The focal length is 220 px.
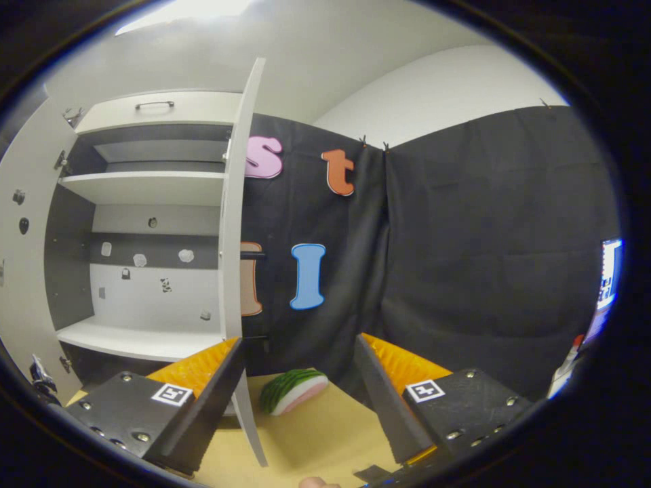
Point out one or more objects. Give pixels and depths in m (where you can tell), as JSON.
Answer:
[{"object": "black cloth wall", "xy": [473, 271], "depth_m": 0.694}, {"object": "green-striped watermelon-slice toy", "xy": [293, 390], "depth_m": 0.685}, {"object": "table", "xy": [317, 433]}]

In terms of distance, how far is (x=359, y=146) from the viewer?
1.10 metres

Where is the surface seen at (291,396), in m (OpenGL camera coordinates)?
(-0.111, -0.691, -0.655)

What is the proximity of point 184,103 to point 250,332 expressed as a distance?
90.5cm

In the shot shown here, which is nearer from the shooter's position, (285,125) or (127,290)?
(127,290)

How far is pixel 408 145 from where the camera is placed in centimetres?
98.6

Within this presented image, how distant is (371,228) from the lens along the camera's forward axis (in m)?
1.03

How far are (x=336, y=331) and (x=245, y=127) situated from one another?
3.231 ft

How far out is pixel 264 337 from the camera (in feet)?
2.57

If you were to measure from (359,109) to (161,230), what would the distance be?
1888mm

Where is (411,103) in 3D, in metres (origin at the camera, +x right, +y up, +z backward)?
(0.641, 1.095, -1.117)

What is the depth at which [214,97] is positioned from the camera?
1.245 ft

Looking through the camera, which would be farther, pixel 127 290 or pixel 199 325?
pixel 199 325

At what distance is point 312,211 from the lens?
913 millimetres

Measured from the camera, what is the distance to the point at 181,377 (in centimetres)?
7.2

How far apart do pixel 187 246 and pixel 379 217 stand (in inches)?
34.47

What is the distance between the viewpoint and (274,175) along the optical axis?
841mm
